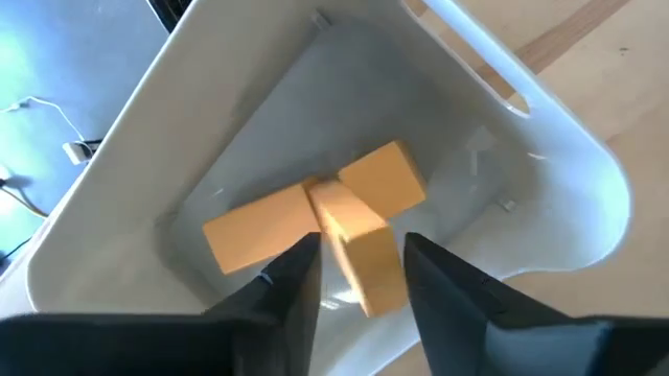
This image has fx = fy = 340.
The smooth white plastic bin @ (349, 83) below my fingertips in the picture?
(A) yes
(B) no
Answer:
(B) no
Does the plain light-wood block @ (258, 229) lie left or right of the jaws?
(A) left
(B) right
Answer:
(A) left
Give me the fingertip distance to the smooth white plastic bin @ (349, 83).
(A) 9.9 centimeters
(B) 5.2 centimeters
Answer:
(A) 9.9 centimeters
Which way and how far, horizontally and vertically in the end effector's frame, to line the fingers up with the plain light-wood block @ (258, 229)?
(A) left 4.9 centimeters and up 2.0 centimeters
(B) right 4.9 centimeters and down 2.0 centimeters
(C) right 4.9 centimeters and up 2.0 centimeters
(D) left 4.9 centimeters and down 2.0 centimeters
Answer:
(D) left 4.9 centimeters and down 2.0 centimeters
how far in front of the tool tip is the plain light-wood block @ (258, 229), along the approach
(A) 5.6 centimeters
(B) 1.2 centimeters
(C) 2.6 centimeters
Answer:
(A) 5.6 centimeters
